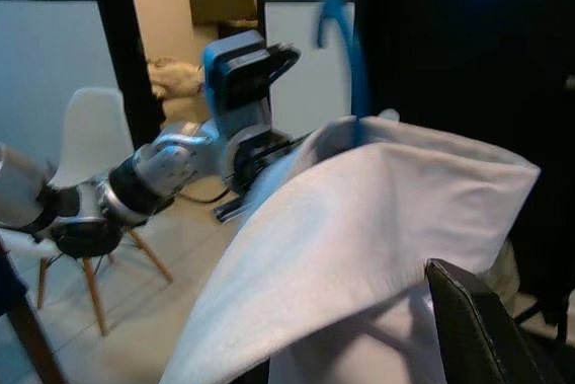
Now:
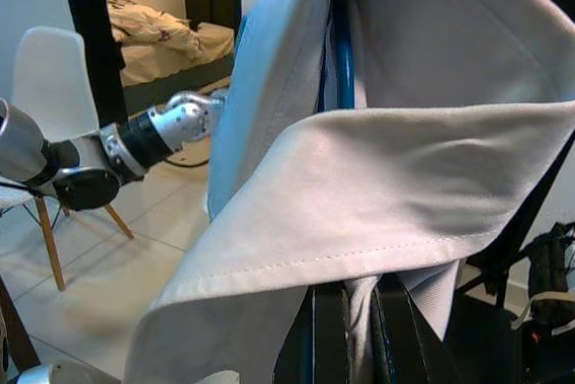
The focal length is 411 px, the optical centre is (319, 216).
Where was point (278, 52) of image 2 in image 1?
moved
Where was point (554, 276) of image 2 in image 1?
out of view
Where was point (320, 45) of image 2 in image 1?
moved
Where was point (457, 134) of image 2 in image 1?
moved
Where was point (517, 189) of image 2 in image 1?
moved
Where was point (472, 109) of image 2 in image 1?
moved
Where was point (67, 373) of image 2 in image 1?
out of view
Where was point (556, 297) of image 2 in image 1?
out of view
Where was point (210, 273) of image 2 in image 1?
moved
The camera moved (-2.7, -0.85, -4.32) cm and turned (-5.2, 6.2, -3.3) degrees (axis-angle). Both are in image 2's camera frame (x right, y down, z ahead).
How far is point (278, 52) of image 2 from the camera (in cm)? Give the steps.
Same point in image 1: it moved, so can't triangulate
Depth ~ 12.1 cm
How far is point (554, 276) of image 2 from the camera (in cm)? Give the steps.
Same point in image 1: out of view, so can't triangulate
Depth ~ 70.9 cm
